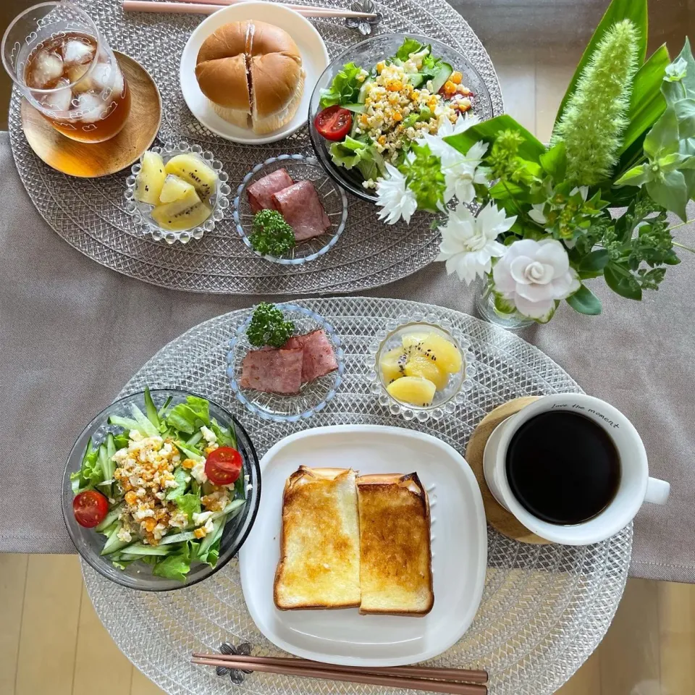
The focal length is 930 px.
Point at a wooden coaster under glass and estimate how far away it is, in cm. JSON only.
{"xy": [107, 149], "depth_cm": 74.6}
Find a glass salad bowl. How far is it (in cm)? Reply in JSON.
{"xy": [140, 568], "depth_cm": 68.2}
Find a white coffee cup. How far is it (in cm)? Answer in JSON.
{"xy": [629, 470], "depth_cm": 62.3}
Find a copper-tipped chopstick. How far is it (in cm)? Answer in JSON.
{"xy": [366, 669], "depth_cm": 69.6}
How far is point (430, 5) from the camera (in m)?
0.769
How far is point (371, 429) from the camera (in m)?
0.704
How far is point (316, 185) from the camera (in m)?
0.751
